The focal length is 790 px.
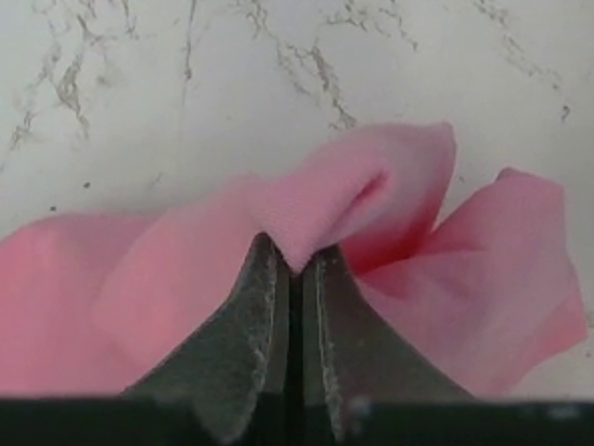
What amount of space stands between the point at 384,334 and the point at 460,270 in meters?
0.09

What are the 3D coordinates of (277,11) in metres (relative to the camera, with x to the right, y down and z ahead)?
(-0.011, -0.120, 0.436)

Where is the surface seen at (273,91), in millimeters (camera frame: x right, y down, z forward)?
(-12, -72, 425)

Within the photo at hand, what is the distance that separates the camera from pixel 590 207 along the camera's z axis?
37.8cm

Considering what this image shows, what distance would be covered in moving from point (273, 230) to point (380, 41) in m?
0.30

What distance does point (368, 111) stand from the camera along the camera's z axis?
1.351ft

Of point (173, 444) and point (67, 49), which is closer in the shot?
point (173, 444)

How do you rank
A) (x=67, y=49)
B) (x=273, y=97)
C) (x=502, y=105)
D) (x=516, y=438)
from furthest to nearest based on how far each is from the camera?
1. (x=67, y=49)
2. (x=273, y=97)
3. (x=502, y=105)
4. (x=516, y=438)

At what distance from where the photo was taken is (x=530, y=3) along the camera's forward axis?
40.7 cm

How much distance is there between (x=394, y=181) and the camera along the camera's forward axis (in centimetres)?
15.5

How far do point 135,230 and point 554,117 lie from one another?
0.21 m

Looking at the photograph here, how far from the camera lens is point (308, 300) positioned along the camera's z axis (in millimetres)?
113

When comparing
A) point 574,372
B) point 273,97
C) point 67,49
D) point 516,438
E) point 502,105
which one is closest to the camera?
point 516,438

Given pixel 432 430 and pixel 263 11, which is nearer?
pixel 432 430

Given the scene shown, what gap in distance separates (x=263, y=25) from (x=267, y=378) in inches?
14.71

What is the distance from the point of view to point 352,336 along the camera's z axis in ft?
0.32

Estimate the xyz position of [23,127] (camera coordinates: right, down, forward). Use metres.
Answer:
(-0.158, -0.055, 0.452)

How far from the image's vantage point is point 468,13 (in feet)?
1.35

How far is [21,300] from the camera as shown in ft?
1.22

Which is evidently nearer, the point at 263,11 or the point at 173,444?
the point at 173,444

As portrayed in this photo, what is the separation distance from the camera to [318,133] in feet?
1.36

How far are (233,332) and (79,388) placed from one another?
0.911ft

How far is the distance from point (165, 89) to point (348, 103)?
0.344 ft
